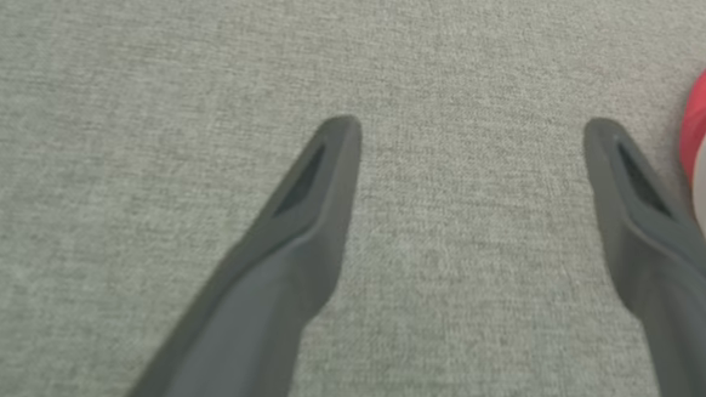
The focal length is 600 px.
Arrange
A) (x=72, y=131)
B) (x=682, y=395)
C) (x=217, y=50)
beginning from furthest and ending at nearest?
(x=217, y=50)
(x=72, y=131)
(x=682, y=395)

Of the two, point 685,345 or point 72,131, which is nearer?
point 685,345

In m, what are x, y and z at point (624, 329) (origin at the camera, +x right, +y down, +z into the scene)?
(0.071, 0.035, 0.153)

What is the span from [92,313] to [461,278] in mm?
82

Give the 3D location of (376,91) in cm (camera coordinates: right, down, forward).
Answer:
(0.7, -3.3, 18.7)

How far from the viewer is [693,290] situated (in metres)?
0.067

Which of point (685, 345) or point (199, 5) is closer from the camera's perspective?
point (685, 345)

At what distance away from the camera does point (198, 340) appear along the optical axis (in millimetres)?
74

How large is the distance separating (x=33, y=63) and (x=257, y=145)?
6.5cm

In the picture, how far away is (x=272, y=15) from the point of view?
0.661ft

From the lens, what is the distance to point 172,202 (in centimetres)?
16.0

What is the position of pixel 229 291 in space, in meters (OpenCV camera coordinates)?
(-0.014, 0.011, 0.079)

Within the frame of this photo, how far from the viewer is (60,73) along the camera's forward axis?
0.178m

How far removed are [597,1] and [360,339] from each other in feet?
0.586

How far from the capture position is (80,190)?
0.159 meters

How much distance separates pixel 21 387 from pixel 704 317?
0.417ft

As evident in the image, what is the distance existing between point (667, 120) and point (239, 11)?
154mm

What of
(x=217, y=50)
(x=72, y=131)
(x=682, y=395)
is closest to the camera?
(x=682, y=395)

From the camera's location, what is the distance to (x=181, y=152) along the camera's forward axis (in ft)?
0.549

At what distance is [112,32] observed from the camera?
0.188 metres

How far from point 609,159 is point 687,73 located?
16.5cm

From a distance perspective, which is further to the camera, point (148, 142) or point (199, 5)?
point (199, 5)

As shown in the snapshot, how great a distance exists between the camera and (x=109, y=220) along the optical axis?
0.511 feet
